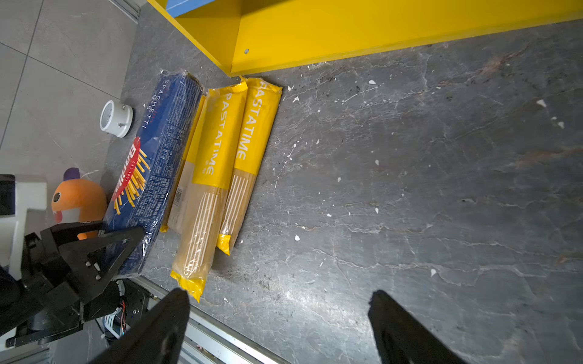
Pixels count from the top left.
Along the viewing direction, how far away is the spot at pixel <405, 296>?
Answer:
Approximately 22.4 centimetres.
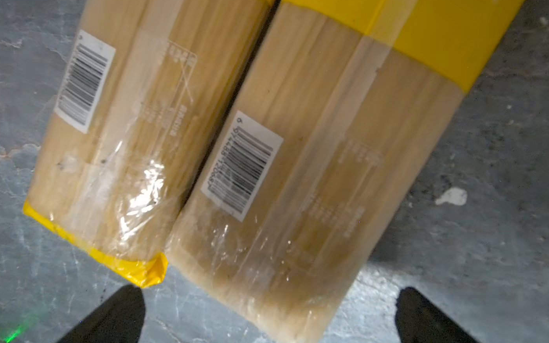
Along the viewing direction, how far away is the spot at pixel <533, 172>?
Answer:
Approximately 11.6 centimetres.
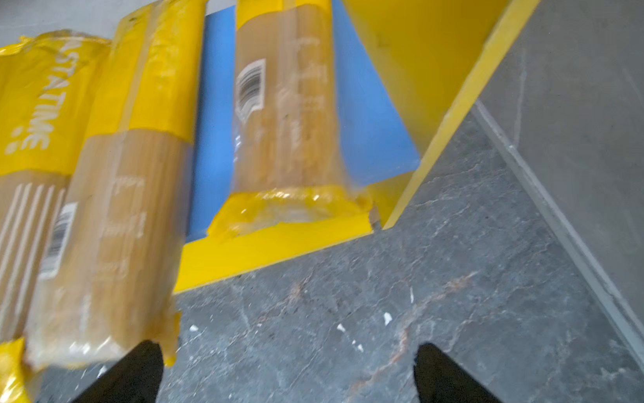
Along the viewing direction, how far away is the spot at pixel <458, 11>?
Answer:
Approximately 11.1 centimetres.
